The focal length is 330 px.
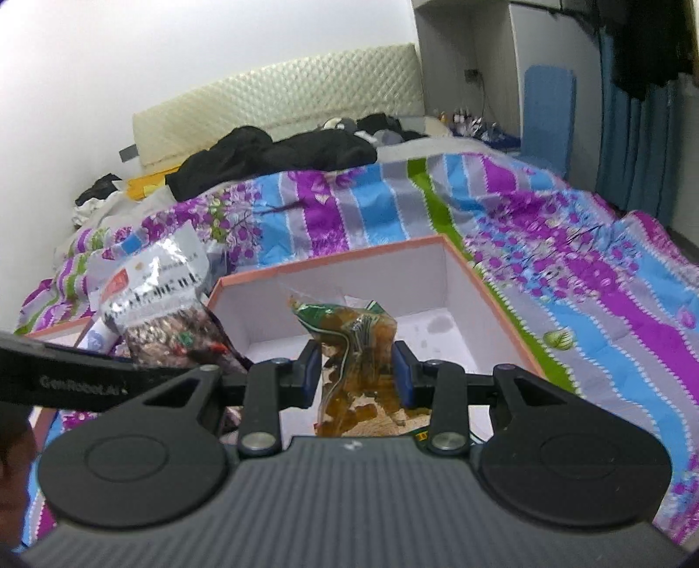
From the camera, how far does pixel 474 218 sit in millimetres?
656

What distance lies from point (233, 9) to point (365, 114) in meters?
1.109

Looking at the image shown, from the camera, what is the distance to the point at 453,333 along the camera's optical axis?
0.413m

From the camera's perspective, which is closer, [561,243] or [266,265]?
[561,243]

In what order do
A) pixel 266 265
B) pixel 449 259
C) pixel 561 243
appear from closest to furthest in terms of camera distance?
pixel 449 259 → pixel 561 243 → pixel 266 265

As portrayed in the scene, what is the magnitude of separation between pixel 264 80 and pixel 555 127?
63.05 inches

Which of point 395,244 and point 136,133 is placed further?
point 136,133

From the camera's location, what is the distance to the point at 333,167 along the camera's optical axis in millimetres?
821

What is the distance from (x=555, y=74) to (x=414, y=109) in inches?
34.99

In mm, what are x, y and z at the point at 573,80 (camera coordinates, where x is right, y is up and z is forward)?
(986, 859, 1025)

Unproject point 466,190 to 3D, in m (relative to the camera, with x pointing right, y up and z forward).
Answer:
(0.246, 0.178, 0.674)

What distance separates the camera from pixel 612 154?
153.5cm

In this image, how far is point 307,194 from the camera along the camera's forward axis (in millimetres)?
683

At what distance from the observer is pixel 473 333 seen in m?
0.352

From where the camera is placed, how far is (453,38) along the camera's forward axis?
158.2 cm

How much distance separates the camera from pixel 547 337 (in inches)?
14.20

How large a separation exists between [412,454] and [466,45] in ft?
7.383

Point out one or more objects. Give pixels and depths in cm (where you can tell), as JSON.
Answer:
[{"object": "open pink-edged white cardboard box", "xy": [463, 280], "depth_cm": 35.8}, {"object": "clear yellow snack bag", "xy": [354, 350]}]
